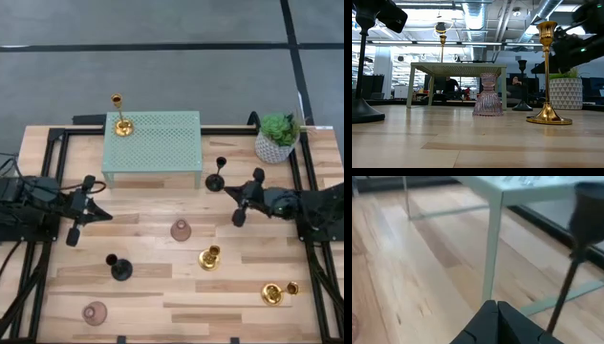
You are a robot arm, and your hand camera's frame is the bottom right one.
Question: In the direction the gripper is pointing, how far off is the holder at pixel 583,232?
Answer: 45 millimeters

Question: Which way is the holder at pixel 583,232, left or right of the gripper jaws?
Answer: right

